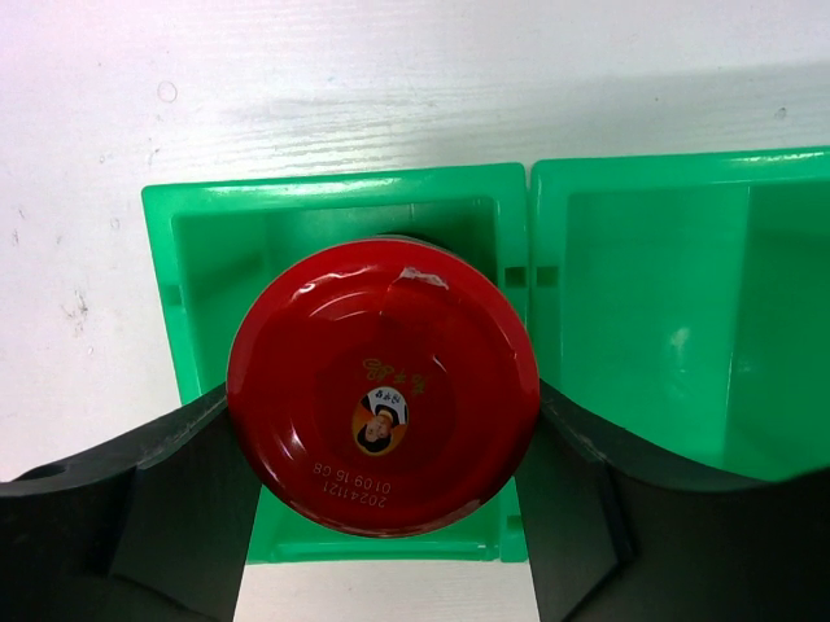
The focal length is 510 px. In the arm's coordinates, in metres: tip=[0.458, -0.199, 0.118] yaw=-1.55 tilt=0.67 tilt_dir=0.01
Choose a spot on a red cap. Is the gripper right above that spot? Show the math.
Red cap: pixel (384, 375)
Going straight down, the gripper lands at: (391, 376)
Error right in the picture ≈ 0.000 m
Error up in the picture ≈ 0.014 m
Picture right, in the arm's axes = (cos(yaw), sin(yaw)) = (cos(-1.55), sin(-1.55)) = (0.021, -1.000)
Picture up, in the arm's axes = (-sin(yaw), cos(yaw)) = (1.000, 0.021)
Move = error right × picture right + error up × picture up = 0.000 × (0.021, -1.000) + 0.014 × (1.000, 0.021) = (0.014, 0.000) m
Target = tip + move = (0.458, -0.199) + (0.014, 0.000) = (0.472, -0.199) m
Length of the move = √(0.014² + 0.000²) = 0.014 m
Lined up (within 0.02 m)? 0.014 < 0.02, so yes
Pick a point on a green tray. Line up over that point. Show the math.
Green tray: pixel (223, 239)
Going straight down, the gripper lands at: (391, 376)
Error right in the picture ≈ -0.059 m
Error up in the picture ≈ 0.038 m
Picture right, in the arm's axes = (cos(yaw), sin(yaw)) = (cos(-1.55), sin(-1.55)) = (0.021, -1.000)
Picture up, in the arm's axes = (-sin(yaw), cos(yaw)) = (1.000, 0.021)
Move = error right × picture right + error up × picture up = -0.059 × (0.021, -1.000) + 0.038 × (1.000, 0.021) = (0.037, 0.060) m
Target = tip + move = (0.458, -0.199) + (0.037, 0.060) = (0.495, -0.139) m
Length of the move = √(0.037² + 0.060²) = 0.070 m
Lined up before moving (within 0.02 m)? 0.070 ≥ 0.02, so no
